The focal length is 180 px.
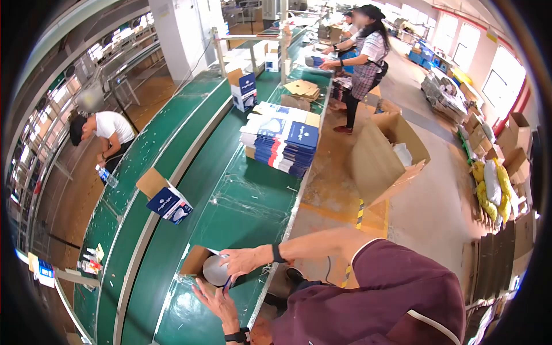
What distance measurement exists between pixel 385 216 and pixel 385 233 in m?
0.19

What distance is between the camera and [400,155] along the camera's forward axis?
1.37 m

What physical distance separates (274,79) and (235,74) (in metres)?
0.58

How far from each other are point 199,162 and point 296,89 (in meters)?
0.82

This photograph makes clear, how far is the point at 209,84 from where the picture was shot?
4.495 feet

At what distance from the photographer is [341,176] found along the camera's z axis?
1749 millimetres

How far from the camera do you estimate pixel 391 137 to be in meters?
1.48

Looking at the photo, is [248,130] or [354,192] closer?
[248,130]

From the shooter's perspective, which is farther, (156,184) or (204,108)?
(204,108)

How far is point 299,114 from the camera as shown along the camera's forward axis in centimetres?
85.8

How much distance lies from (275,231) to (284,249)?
31.4 centimetres

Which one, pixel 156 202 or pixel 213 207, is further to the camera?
pixel 213 207

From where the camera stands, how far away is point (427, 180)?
4.881 feet

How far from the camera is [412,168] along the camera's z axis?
101.1cm

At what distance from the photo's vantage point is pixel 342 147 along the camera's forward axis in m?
1.91

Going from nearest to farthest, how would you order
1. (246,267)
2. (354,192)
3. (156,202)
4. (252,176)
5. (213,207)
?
(246,267)
(156,202)
(213,207)
(252,176)
(354,192)

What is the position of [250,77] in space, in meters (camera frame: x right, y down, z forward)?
(-0.151, -0.581, 0.992)

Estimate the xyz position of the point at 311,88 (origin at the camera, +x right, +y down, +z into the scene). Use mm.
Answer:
(275, -599, 1183)

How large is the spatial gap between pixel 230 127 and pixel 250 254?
84.5cm

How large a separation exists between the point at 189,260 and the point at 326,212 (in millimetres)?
1276

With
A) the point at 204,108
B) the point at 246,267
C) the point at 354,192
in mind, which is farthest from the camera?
the point at 354,192

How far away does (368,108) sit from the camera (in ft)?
7.69

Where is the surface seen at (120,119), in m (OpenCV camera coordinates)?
(-1.351, -0.446, 1.055)
